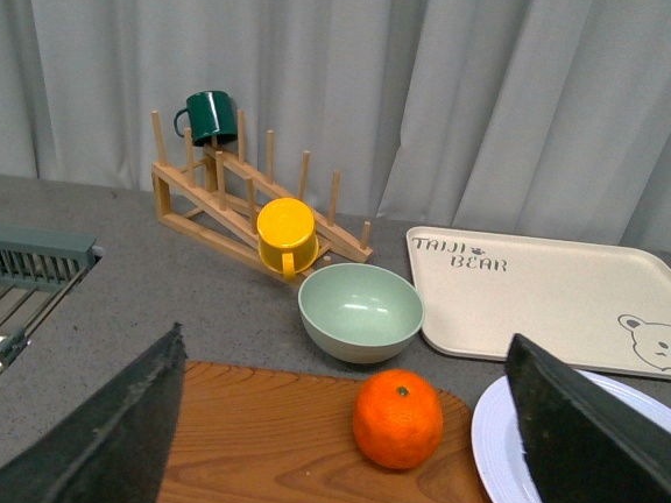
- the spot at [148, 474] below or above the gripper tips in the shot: Below
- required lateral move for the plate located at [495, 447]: Right
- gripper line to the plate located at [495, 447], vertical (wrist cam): 272 mm down
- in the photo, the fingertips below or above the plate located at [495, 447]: Above
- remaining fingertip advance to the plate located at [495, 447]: 186 mm
